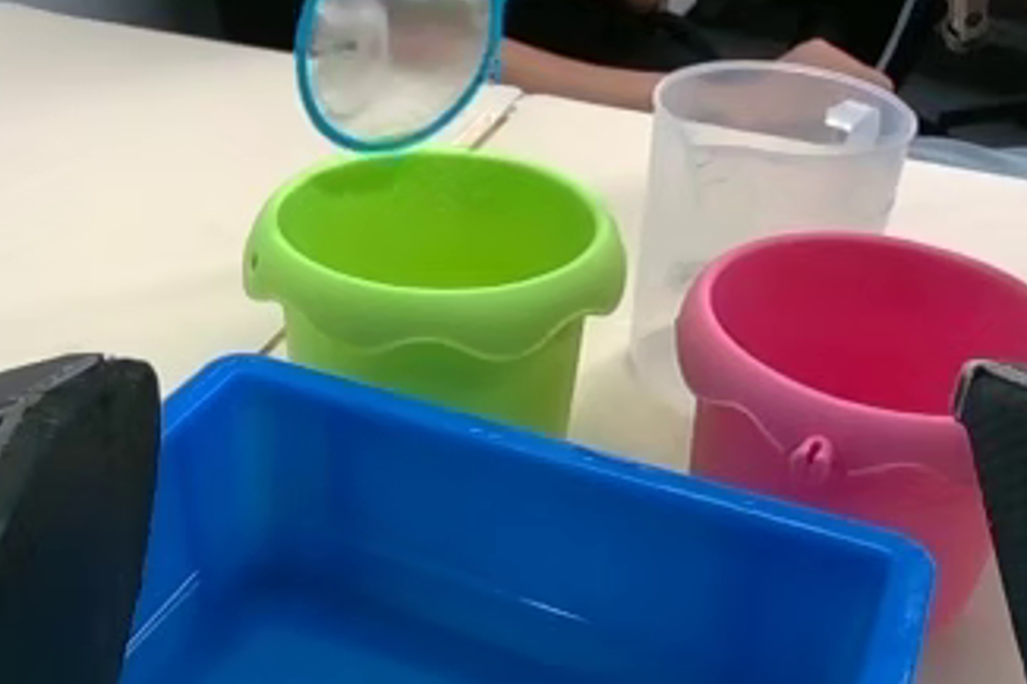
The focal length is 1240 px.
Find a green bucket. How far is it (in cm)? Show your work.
Location: (414, 307)
Edge pixels: (259, 218), (589, 314)
Span in the image = sqrt((589 - 259)^2 + (314 - 218)^2) = 344 px
Actual span: about 10.5 cm
Distance from the camera = focal length * actual span / span in the image = 1240 * 10.5 / 344 = 37.8 cm
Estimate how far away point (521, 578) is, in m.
0.333
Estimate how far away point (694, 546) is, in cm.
30.7
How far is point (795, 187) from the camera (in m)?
0.419
